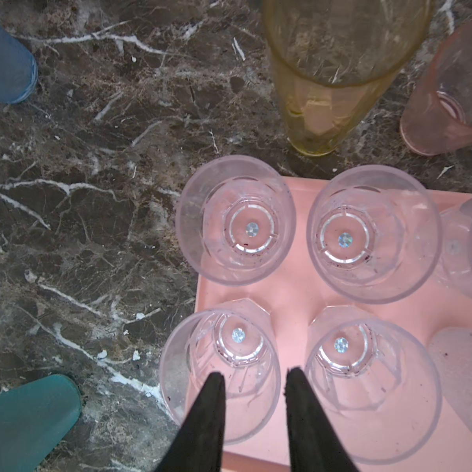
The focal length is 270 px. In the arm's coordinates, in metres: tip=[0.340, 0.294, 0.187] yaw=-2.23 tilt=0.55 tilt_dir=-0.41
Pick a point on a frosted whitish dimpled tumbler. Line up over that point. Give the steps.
Frosted whitish dimpled tumbler: at (236, 210)
Going straight down, the gripper lands at: (279, 300)
Error right in the picture ≈ -0.041 m
Error up in the picture ≈ 0.084 m
Picture right, in the arm's axes = (cos(yaw), sin(yaw)) = (cos(-2.23), sin(-2.23)) = (-0.612, -0.790)
Picture up, in the arm's axes = (-sin(yaw), cos(yaw)) = (0.790, -0.612)
Move = error right × picture right + error up × picture up = -0.041 × (-0.612, -0.790) + 0.084 × (0.790, -0.612) = (0.091, -0.019) m
Goal = tip + move = (0.340, 0.294) + (0.091, -0.019) = (0.431, 0.275) m
Length of the move = √(0.091² + (-0.019)²) = 0.093 m
Lined up before moving (within 0.02 m)? 0.093 ≥ 0.02, so no
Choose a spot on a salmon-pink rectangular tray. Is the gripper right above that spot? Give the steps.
Salmon-pink rectangular tray: at (436, 308)
Going straight down, the gripper lands at: (279, 300)
Error right in the picture ≈ 0.145 m
Error up in the picture ≈ -0.006 m
Picture right, in the arm's axes = (cos(yaw), sin(yaw)) = (cos(-2.23), sin(-2.23)) = (-0.612, -0.790)
Picture up, in the arm's axes = (-sin(yaw), cos(yaw)) = (0.790, -0.612)
Move = error right × picture right + error up × picture up = 0.145 × (-0.612, -0.790) + (-0.006) × (0.790, -0.612) = (-0.093, -0.111) m
Goal = tip + move = (0.340, 0.294) + (-0.093, -0.111) = (0.247, 0.183) m
Length of the move = √((-0.093)² + (-0.111)²) = 0.145 m
Lined up (within 0.02 m)? 0.145 ≥ 0.02, so no
